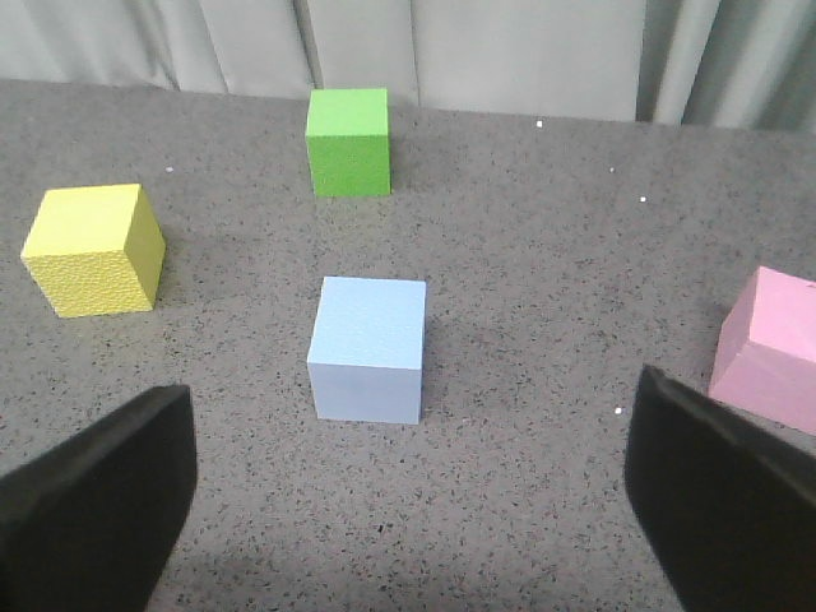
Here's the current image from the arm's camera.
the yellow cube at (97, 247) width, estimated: 3.6 inches
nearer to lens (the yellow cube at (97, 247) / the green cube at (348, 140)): The yellow cube
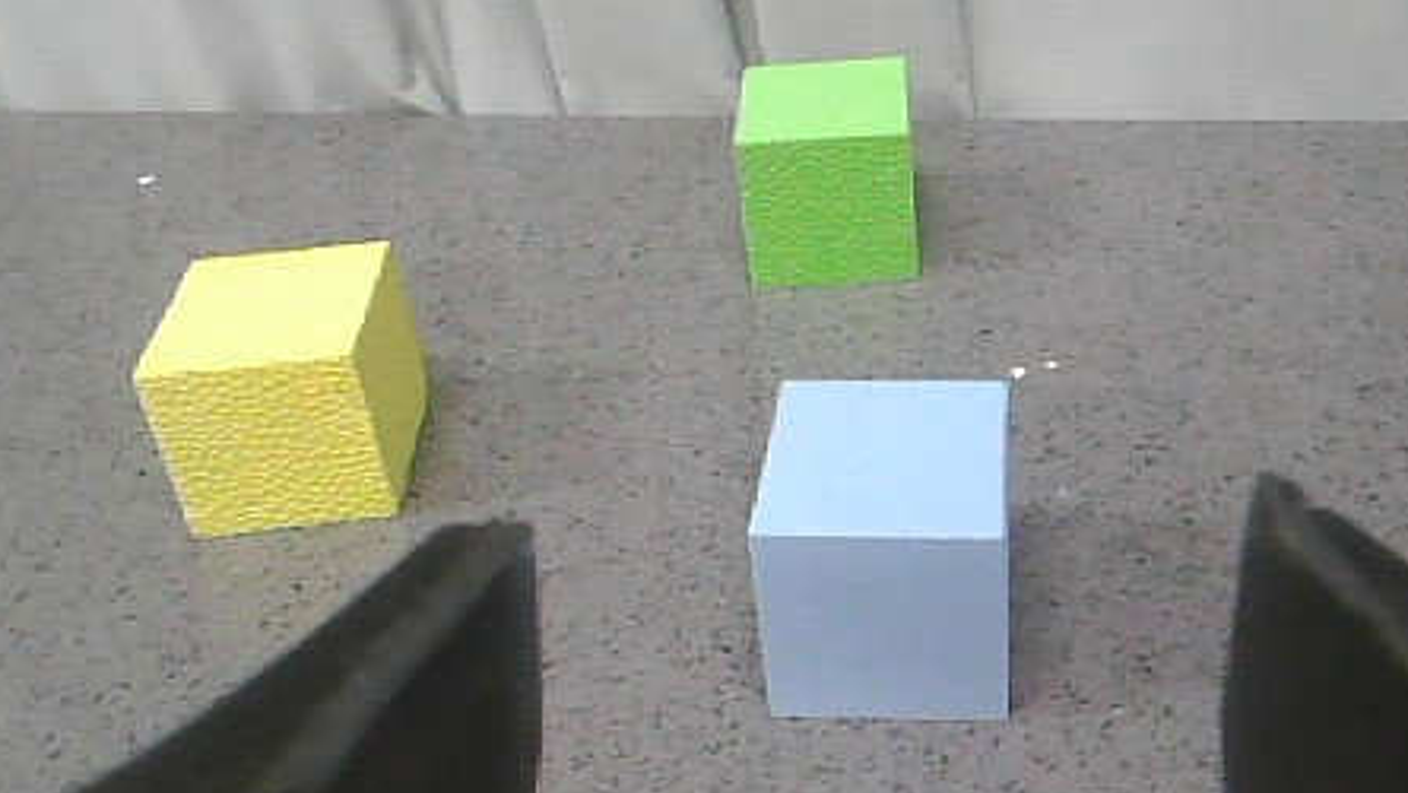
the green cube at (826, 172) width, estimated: 2.4 inches
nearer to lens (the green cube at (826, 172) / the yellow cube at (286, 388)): The yellow cube
